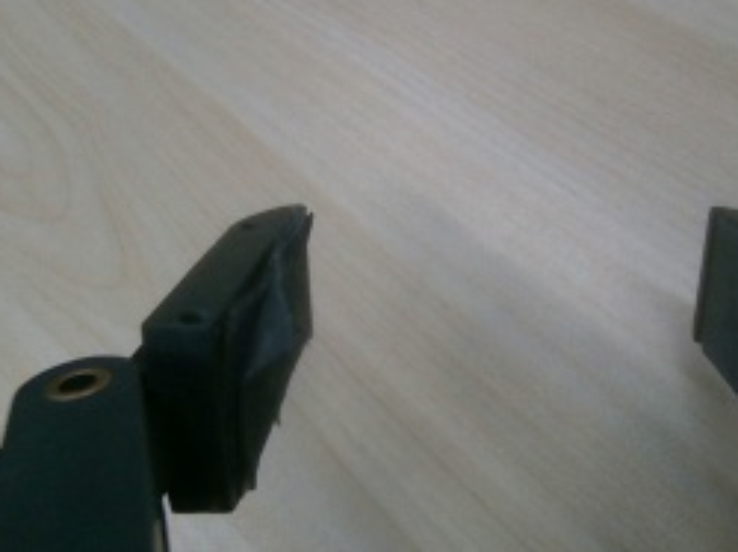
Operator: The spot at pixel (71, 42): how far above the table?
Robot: 0 millimetres
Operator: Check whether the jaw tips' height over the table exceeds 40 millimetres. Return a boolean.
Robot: false
